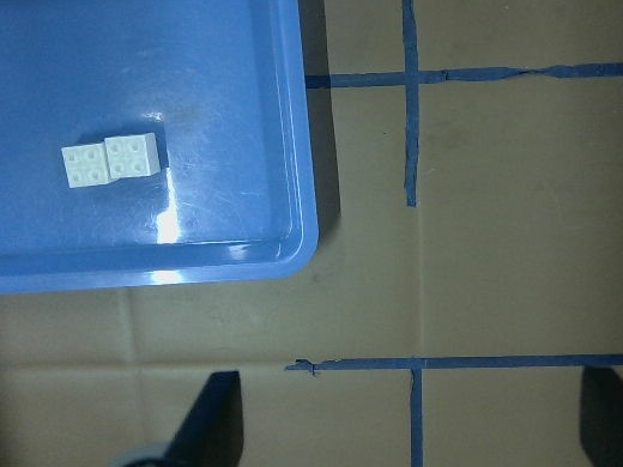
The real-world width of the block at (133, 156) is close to 36 millimetres.
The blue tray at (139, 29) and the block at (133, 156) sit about 98 millimetres from each other.
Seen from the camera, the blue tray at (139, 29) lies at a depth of 429 millimetres.
